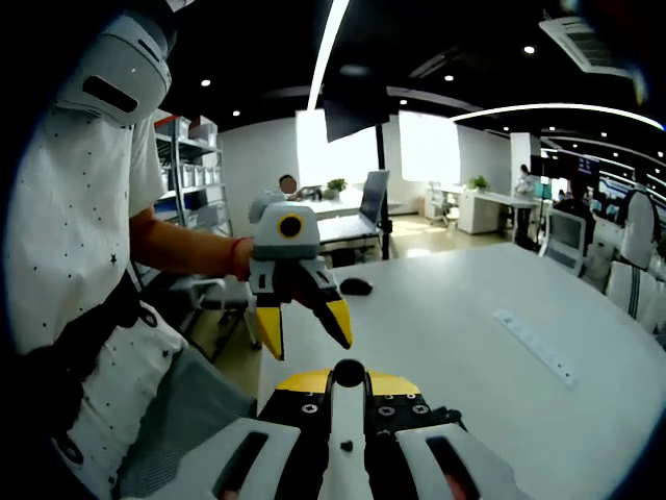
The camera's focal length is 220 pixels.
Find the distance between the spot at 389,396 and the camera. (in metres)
About 0.08 metres.
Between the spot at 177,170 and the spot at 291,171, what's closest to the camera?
The spot at 177,170.
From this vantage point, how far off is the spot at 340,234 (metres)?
About 0.86 metres.
